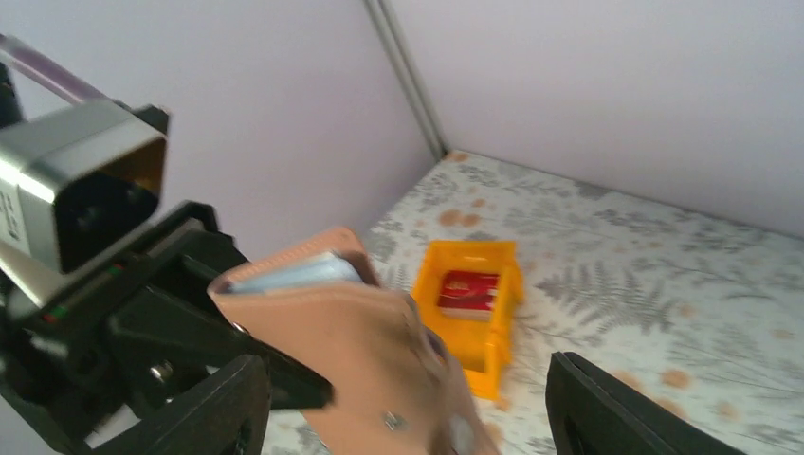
The side of the gripper that the orange tray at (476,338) is on is the right.
The straight-line distance between the gripper tips and the red credit card is 0.444 meters.
Along the gripper's pointing direction, the orange tray lies ahead of the fingertips by 0.340 meters.
